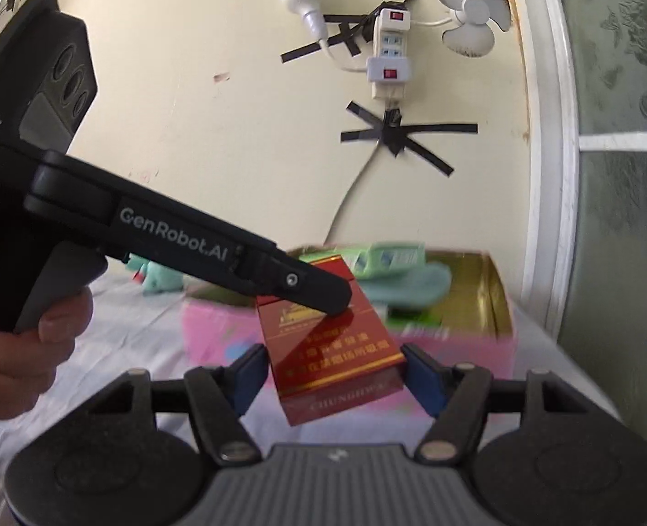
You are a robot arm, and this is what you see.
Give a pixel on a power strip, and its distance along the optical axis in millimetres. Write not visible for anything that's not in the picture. (387, 55), 467 mm
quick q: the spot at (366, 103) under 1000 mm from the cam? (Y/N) Y
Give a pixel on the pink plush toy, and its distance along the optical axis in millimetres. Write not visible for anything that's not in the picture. not visible
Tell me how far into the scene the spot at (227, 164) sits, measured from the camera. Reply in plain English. The range from the camera to the spot at (227, 164) is 598 mm.
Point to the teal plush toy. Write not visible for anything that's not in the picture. (161, 279)
